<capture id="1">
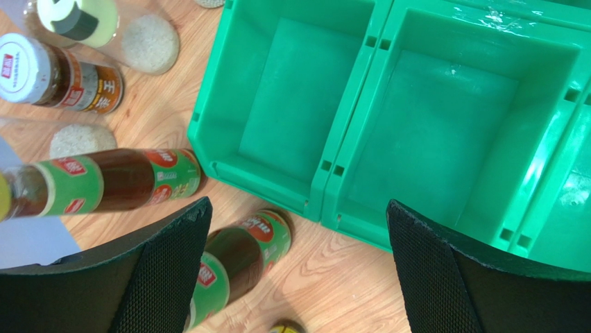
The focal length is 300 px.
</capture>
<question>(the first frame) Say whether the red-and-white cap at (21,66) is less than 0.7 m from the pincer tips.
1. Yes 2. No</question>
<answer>1</answer>
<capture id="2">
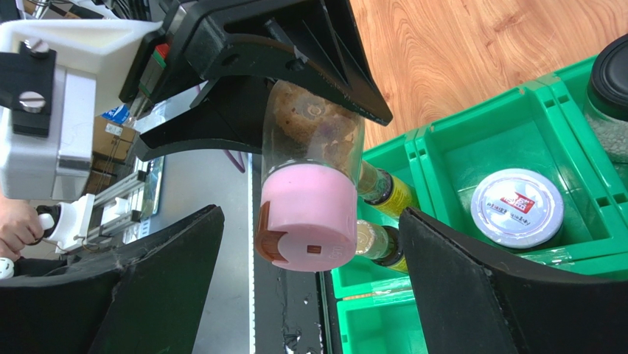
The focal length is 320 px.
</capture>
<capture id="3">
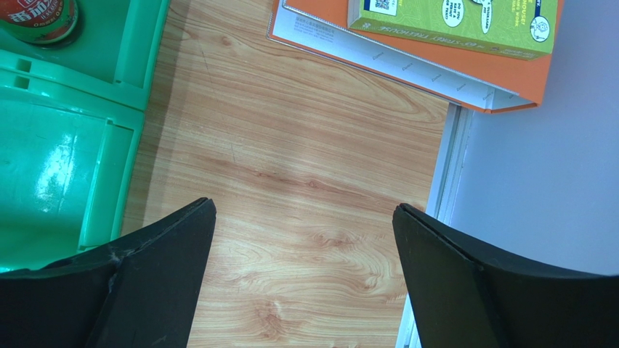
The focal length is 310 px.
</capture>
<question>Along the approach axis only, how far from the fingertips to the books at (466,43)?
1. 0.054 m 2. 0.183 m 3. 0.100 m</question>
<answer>2</answer>
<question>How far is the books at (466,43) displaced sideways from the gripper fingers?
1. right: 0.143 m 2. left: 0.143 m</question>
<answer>1</answer>
